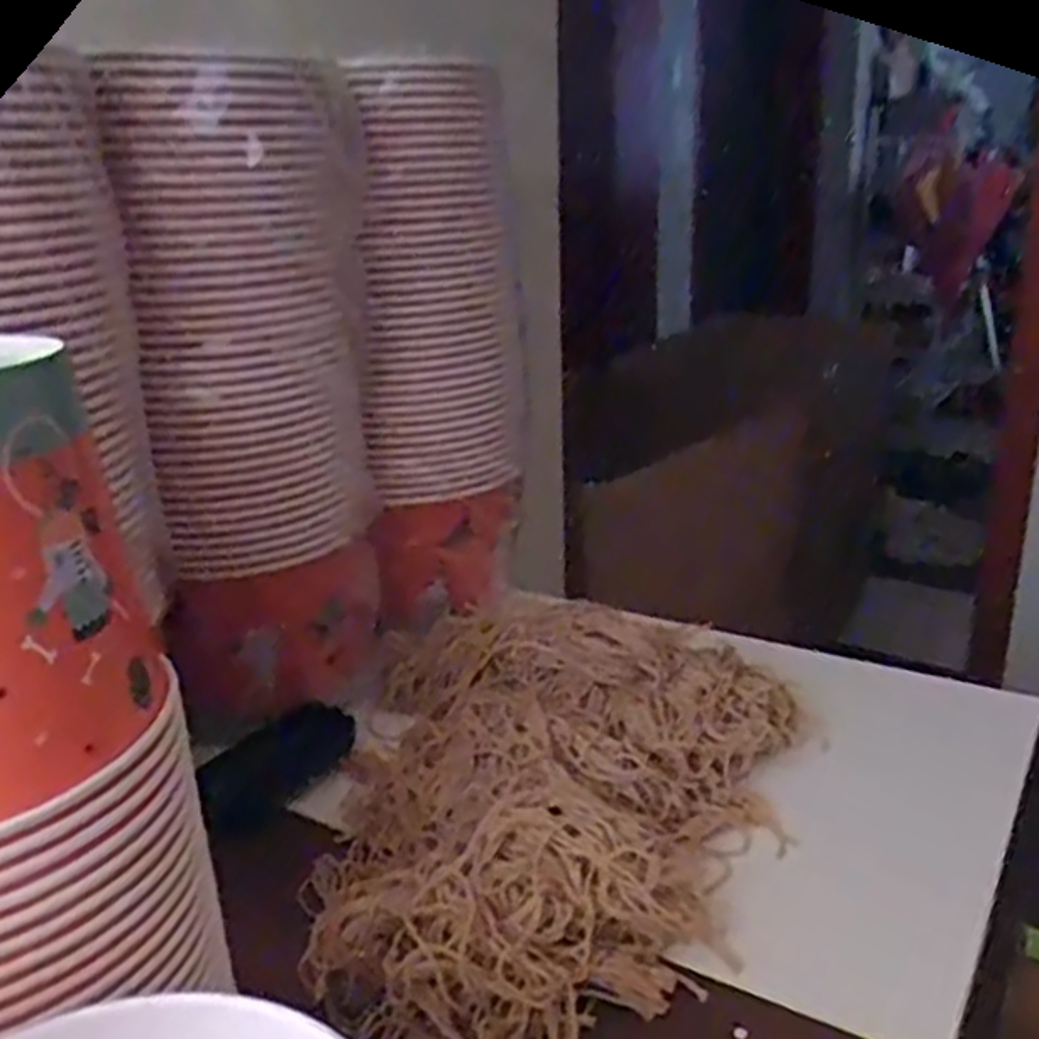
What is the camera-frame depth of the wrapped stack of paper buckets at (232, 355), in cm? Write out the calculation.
Opposite edges: (214, 51), (301, 705)
Real span parallel to the image plane: about 40.8 cm
Apparent span = sqrt((301 - 214)^2 + (705 - 51)^2) = 660 px
Focal length: about 1010 px
Depth = focal length * real span / apparent span = 1010 * 40.8 / 660 = 62.4 cm
